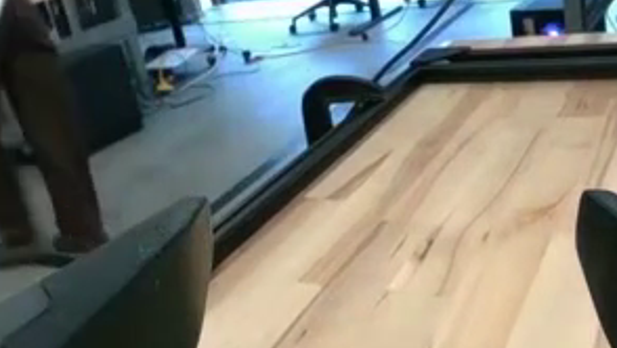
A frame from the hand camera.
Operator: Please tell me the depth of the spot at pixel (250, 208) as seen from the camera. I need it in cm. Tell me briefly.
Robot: Approximately 56.3 cm.
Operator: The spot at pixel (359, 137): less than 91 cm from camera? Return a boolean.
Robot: True
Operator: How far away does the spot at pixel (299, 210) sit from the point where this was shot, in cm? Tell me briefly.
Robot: Estimated at 57.6 cm.
